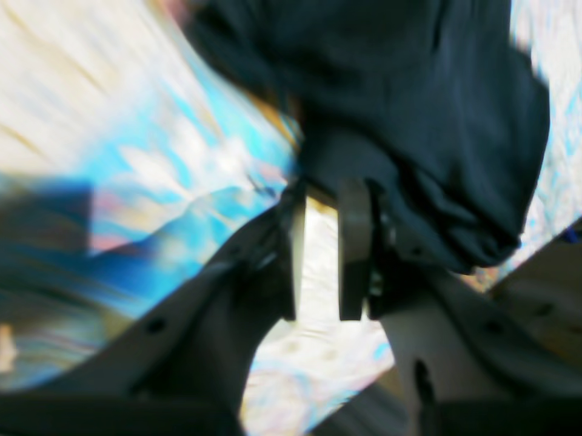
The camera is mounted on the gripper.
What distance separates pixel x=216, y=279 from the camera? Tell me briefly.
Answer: In camera coordinates, pixel x=216, y=279 has a depth of 7.8 cm.
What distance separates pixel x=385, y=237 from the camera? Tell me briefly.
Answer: In camera coordinates, pixel x=385, y=237 has a depth of 8.7 cm.
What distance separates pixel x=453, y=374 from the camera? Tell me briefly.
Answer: In camera coordinates, pixel x=453, y=374 has a depth of 6.1 cm.
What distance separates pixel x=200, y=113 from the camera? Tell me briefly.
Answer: In camera coordinates, pixel x=200, y=113 has a depth of 13.7 cm.
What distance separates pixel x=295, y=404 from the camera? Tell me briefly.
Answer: In camera coordinates, pixel x=295, y=404 has a depth of 18.8 cm.
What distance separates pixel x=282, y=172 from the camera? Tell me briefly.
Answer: In camera coordinates, pixel x=282, y=172 has a depth of 16.1 cm.
